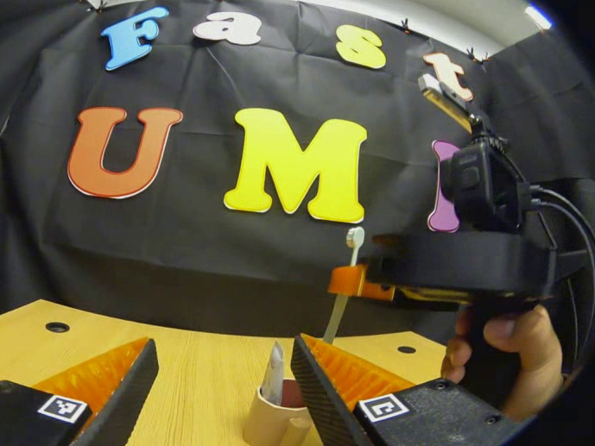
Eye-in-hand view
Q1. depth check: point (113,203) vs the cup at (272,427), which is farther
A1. point (113,203)

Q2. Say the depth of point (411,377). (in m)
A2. 0.430 meters

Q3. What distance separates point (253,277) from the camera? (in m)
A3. 0.604 meters

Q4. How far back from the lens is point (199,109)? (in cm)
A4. 61.7 centimeters

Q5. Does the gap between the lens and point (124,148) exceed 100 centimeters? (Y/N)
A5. N

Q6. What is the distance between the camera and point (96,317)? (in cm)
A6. 44.9 centimeters

